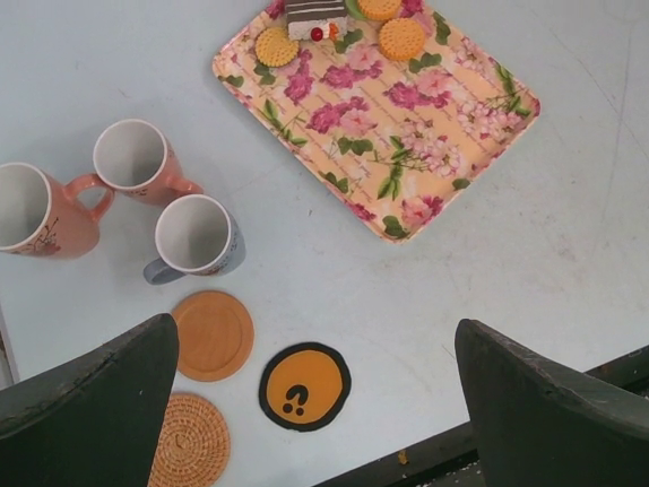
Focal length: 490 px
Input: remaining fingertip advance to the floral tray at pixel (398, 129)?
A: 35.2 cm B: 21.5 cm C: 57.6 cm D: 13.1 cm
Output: A
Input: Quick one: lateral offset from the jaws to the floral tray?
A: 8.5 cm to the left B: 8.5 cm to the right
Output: B
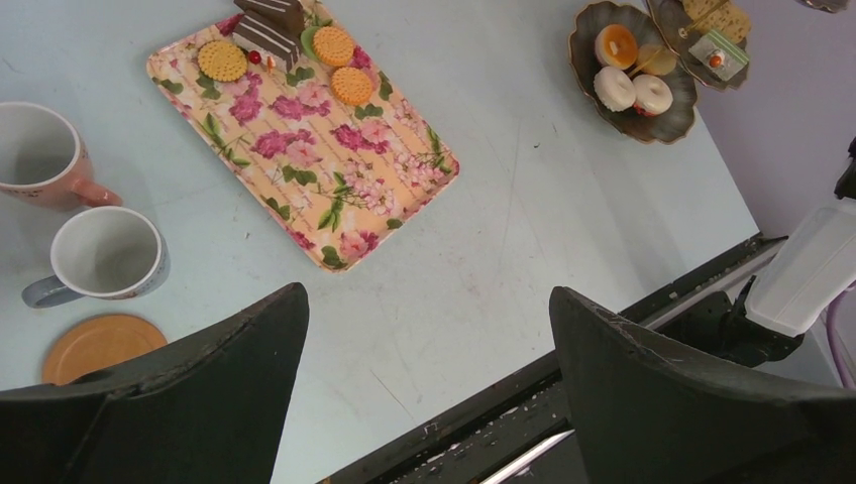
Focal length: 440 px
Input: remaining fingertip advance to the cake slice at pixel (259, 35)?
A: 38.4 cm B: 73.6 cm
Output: A
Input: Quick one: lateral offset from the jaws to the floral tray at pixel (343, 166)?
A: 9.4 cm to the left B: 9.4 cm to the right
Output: A
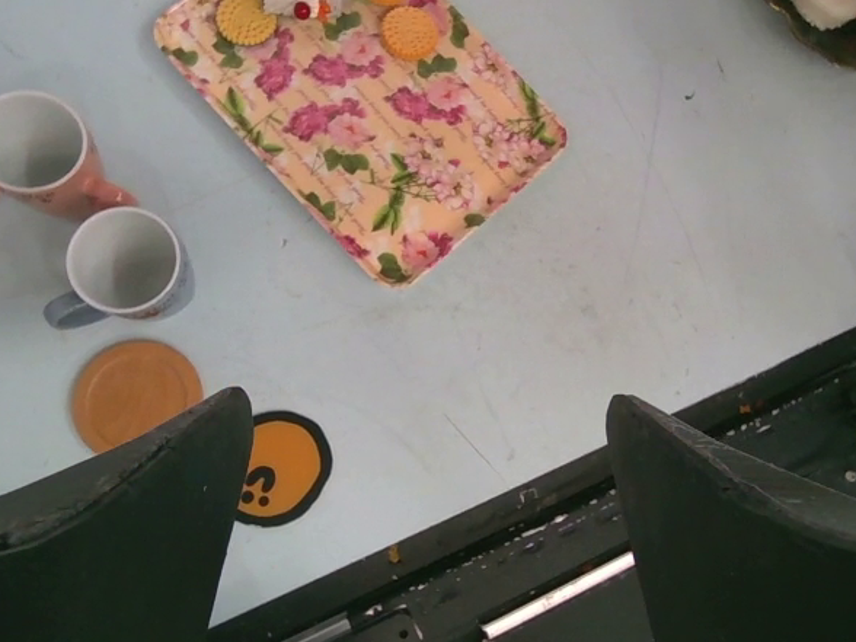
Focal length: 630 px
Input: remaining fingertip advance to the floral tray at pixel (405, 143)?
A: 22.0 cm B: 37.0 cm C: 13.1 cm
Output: B
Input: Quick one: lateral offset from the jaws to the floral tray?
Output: 2.0 cm to the left
